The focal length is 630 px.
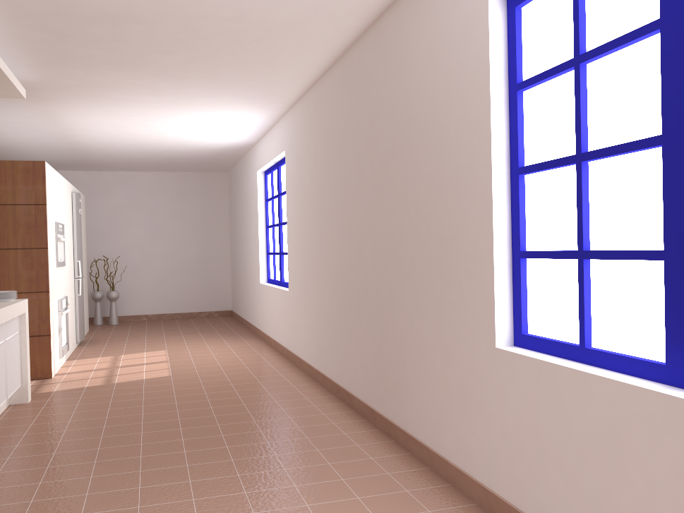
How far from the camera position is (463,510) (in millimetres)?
2674

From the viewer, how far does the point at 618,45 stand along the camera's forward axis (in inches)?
78.3

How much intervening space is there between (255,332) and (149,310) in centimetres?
290

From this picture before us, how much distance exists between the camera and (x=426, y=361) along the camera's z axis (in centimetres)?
322

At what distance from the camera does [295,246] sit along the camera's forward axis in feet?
19.8

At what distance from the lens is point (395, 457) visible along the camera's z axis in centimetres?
336

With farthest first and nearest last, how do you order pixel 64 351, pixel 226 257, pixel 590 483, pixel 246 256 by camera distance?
pixel 226 257 > pixel 246 256 > pixel 64 351 > pixel 590 483

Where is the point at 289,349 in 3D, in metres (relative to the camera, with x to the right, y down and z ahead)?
(-0.54, 0.96, 6.41)

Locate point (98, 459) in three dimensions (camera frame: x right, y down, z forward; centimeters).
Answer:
(-134, 112, 343)

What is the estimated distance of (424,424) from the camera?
3.27m

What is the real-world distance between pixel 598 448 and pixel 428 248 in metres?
1.39

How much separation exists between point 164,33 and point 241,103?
6.26 ft

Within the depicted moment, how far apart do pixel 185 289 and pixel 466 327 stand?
8.49m

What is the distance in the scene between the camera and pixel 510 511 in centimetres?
249

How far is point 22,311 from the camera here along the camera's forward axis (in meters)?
4.67

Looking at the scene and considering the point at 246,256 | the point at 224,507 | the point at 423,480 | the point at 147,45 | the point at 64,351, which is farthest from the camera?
the point at 246,256

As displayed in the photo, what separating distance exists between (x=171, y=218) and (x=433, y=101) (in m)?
8.23

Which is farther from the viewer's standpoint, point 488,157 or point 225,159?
point 225,159

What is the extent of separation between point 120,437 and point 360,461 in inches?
61.0

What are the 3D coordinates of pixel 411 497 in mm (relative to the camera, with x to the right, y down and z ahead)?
(316, 1087, 2829)

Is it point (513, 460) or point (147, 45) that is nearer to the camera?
point (513, 460)

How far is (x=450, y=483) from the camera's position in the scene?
298 cm
